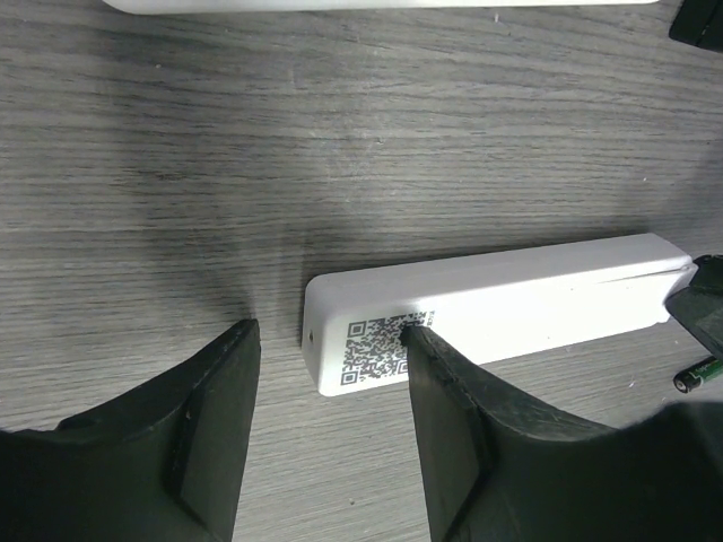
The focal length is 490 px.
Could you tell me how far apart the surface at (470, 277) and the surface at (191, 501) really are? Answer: 106 millimeters.
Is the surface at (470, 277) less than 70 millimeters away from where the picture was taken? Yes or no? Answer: No.
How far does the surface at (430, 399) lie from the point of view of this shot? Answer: 106 millimeters.
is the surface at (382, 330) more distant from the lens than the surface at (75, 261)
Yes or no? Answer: Yes.
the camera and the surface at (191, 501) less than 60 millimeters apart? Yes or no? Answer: No.
